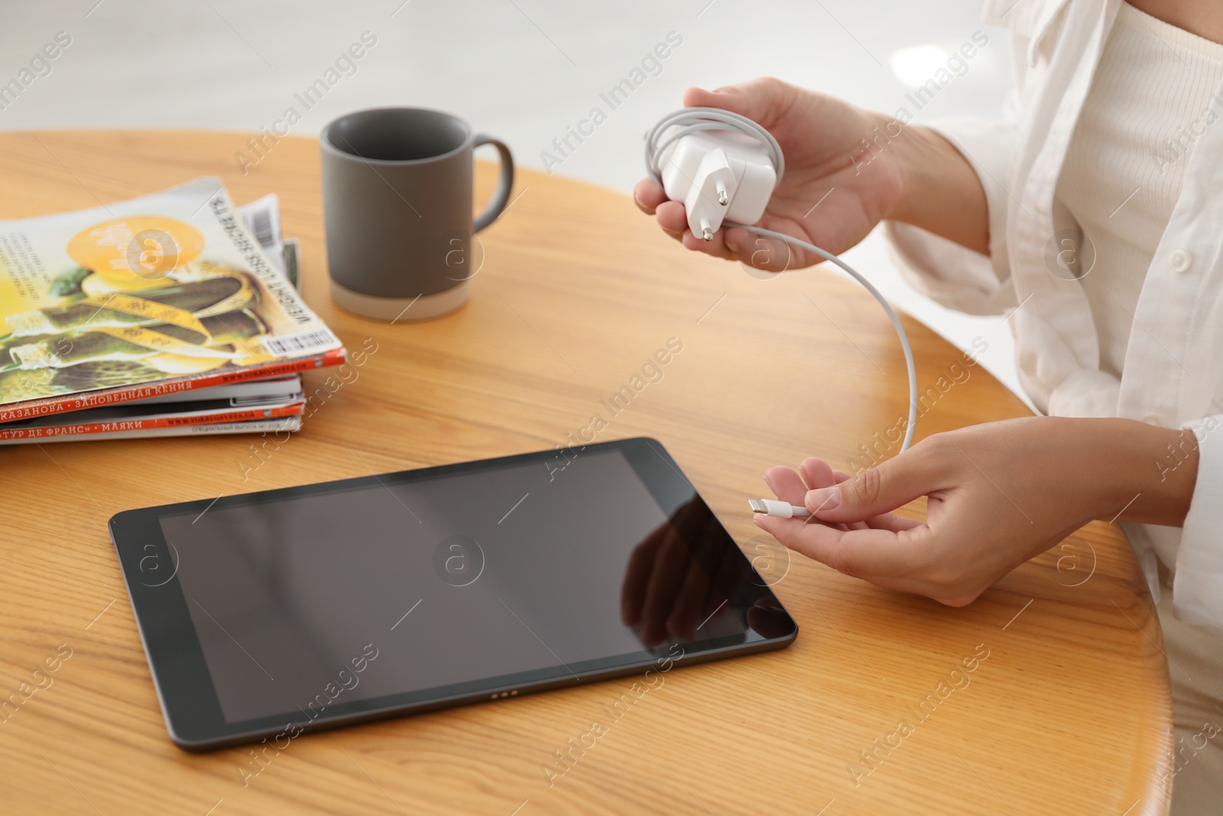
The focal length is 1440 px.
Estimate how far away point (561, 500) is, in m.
0.578
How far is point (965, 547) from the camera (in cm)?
53.7
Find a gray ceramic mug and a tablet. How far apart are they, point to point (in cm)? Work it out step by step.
Gray ceramic mug: pixel (405, 210), depth ≈ 66.8 cm
Tablet: pixel (433, 590), depth ≈ 52.9 cm
Offset across the image ≈ 16.2 cm
Depth offset = 66.8 − 52.9 = 13.9 cm
Distance = √(offset across the image² + depth offset²) = √(16.2² + 13.9²) = 21.3 cm
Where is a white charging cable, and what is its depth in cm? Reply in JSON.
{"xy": [738, 189], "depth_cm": 62.4}
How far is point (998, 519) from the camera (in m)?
0.548
